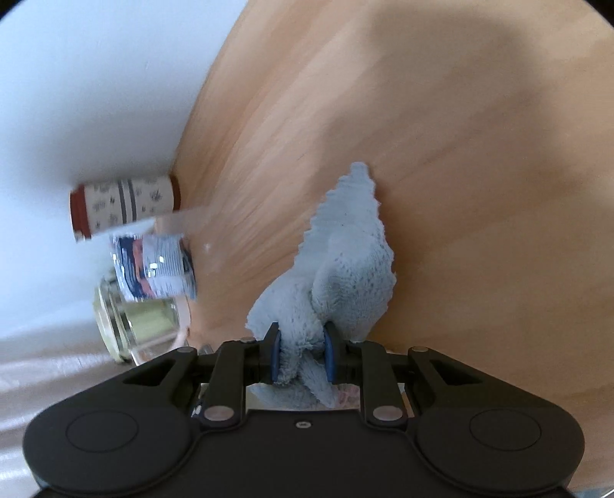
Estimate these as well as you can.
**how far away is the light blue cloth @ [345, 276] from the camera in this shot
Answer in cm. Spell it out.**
Thirteen centimetres

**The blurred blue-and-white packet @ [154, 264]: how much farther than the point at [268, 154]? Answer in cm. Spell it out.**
Twenty-one centimetres

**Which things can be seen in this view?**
Gripper, pale cloth, wooden surface, clear jar, blue-and-white packet, red-ended cylindrical container

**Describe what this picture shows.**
A black two-fingered gripper pinches a pale blue-grey cloth over a wooden surface, with a few blurred containers off to the left.

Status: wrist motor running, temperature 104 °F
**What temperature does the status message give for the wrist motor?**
104 °F

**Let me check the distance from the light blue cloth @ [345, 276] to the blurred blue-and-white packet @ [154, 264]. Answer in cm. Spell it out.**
Forty-one centimetres

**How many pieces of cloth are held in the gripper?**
The gripper is holding one piece of cloth.

